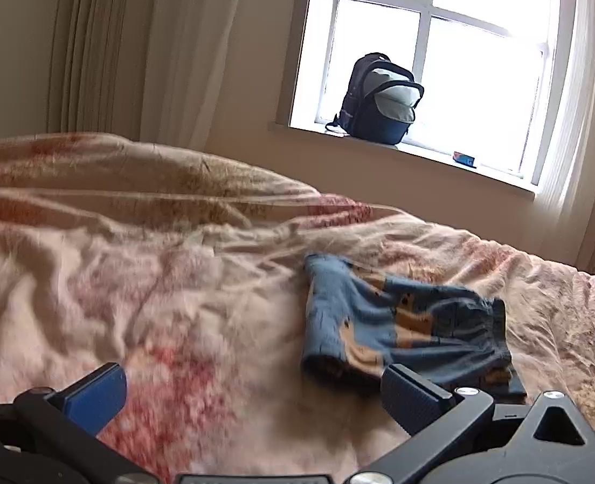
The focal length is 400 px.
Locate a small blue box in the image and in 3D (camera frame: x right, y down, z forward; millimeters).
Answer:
[464,158], at (854, -430, 1886)

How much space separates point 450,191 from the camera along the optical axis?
5.636 ft

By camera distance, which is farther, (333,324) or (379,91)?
(379,91)

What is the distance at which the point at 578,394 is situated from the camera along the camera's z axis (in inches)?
12.96

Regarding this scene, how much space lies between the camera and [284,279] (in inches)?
17.56

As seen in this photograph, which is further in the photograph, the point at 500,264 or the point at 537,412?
the point at 500,264

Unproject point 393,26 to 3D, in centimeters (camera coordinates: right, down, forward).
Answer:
(62.0, -133.2, 217.9)

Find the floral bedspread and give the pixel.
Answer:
[45,285]

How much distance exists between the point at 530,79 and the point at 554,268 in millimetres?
2081

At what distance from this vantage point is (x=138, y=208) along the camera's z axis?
1.691 feet

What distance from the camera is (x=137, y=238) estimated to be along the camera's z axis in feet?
1.493

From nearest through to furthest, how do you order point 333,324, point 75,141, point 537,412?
1. point 537,412
2. point 333,324
3. point 75,141

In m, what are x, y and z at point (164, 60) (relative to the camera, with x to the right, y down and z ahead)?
(-0.611, -0.880, 1.703)

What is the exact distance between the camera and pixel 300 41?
1665mm

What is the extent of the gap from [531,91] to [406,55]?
835mm

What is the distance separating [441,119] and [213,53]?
4.580 feet

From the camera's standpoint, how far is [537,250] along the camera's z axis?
160.5cm

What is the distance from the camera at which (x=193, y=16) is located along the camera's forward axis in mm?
1567

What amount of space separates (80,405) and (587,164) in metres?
1.910

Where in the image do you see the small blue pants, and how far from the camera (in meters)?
(401, 328), 0.365 meters

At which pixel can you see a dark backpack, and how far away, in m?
[382,104], 1.740 m
